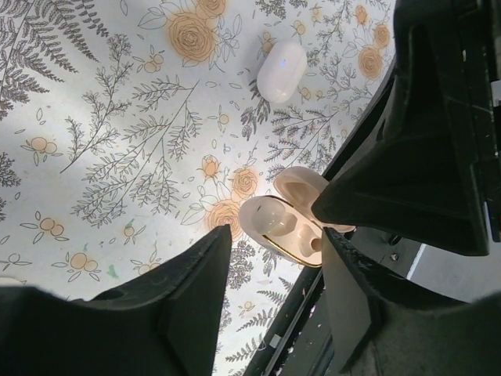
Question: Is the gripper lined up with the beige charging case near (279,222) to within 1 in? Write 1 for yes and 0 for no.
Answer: 1

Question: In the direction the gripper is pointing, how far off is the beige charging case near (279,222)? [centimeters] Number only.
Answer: 1.5

